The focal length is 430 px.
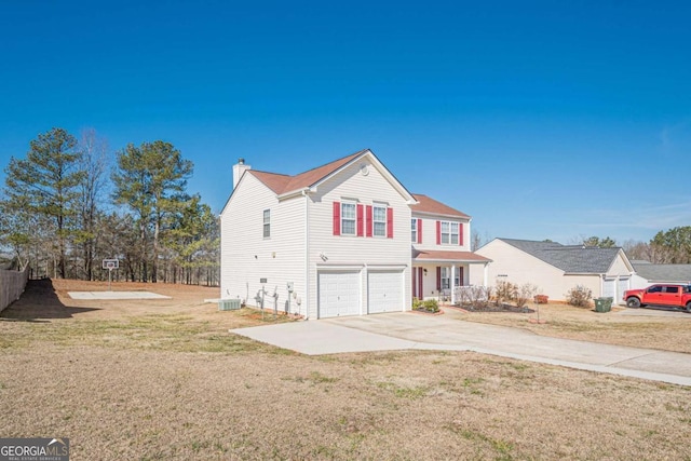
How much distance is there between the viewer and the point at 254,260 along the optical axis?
2192cm

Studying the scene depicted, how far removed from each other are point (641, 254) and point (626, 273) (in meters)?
54.0

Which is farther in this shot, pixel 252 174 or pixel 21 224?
pixel 21 224

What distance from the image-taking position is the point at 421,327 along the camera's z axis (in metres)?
15.8

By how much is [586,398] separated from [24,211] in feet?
131

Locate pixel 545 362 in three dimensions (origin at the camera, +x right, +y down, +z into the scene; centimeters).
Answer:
(468, 308, 1009)

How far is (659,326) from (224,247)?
2165cm

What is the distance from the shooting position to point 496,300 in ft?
82.6

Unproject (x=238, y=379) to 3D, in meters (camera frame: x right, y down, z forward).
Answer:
(-1.92, 2.67, 7.73)

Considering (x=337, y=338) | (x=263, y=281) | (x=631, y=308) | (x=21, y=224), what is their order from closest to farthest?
(x=337, y=338) → (x=263, y=281) → (x=631, y=308) → (x=21, y=224)

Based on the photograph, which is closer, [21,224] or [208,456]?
[208,456]

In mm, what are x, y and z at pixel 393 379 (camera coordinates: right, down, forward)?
(914, 2835, 8219)

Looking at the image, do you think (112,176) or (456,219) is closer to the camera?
(456,219)

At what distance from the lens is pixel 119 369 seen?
8.05 meters

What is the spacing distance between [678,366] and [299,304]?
41.2 ft

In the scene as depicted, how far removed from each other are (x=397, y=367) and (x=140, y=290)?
29336 millimetres

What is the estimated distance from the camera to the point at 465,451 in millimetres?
4914

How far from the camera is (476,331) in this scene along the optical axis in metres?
14.9

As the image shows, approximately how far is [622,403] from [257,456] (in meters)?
5.81

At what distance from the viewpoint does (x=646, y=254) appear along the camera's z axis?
2911 inches

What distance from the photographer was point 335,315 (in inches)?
730

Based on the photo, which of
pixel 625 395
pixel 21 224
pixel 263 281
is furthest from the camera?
pixel 21 224

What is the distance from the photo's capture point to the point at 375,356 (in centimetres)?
1051
